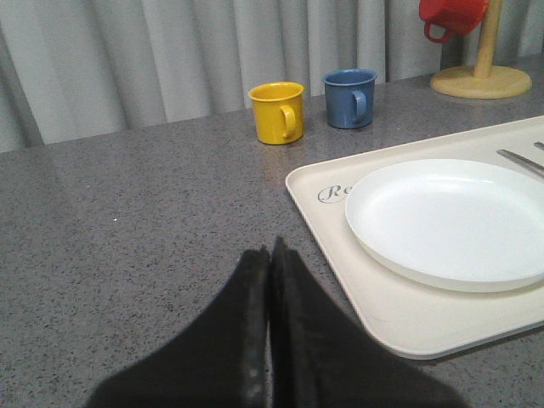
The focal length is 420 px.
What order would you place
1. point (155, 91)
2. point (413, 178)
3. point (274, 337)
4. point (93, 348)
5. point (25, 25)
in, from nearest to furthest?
point (274, 337), point (93, 348), point (413, 178), point (25, 25), point (155, 91)

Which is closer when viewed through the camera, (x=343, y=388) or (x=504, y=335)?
(x=343, y=388)

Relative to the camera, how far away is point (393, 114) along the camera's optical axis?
2.129 ft

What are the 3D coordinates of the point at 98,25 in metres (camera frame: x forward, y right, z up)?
(0.643, -0.267, 0.245)

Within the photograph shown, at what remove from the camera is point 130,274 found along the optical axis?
37.5 centimetres

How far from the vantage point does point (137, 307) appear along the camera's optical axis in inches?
13.33

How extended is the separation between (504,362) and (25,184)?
22.65 inches

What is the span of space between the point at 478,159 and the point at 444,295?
238 mm

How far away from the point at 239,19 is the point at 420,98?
1.068ft

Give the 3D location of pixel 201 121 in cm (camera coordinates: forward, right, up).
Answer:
(71.9, -12.4, 11.0)

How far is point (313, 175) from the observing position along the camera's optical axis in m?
0.494

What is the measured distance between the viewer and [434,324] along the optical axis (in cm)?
29.1

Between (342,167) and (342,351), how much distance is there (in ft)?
1.442

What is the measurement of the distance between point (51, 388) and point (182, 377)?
0.921 ft

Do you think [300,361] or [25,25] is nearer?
[300,361]

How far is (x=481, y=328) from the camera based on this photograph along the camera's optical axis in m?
0.283

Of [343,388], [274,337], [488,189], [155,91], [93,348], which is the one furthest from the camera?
[155,91]

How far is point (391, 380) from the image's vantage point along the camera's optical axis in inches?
2.45

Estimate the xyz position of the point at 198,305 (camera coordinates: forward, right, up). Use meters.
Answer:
(0.332, -0.059, -0.095)

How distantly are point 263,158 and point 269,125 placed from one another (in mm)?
53

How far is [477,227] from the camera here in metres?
0.375

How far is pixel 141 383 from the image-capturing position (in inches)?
2.29

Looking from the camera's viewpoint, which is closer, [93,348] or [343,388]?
[343,388]
